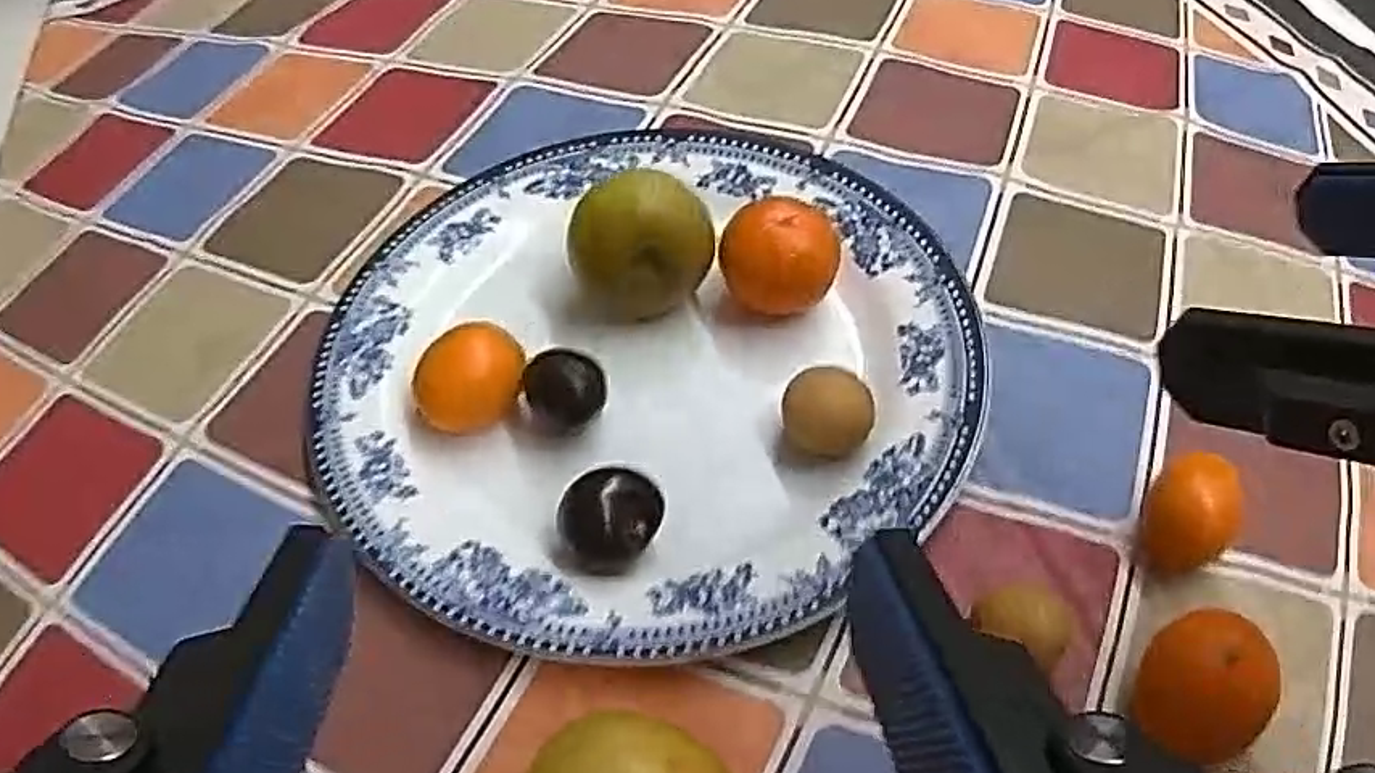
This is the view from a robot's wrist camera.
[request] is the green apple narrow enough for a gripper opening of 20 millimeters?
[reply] Nope
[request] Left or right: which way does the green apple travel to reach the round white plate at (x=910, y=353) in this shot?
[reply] right
